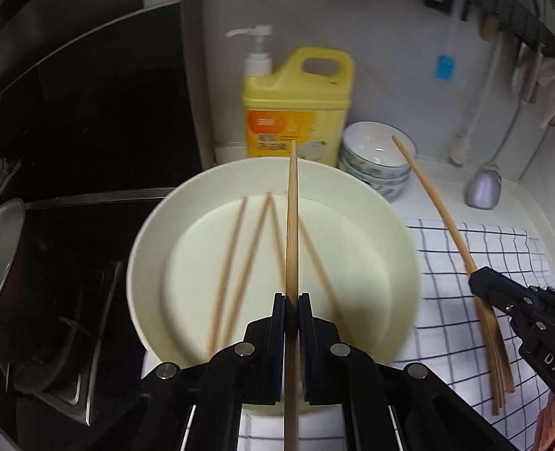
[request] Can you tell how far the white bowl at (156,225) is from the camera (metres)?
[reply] 0.26 m.
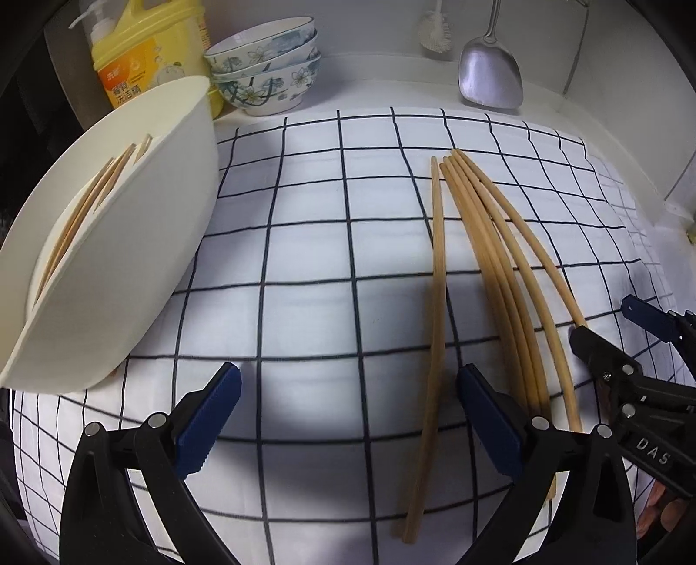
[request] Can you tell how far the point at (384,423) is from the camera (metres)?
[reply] 0.10 m.
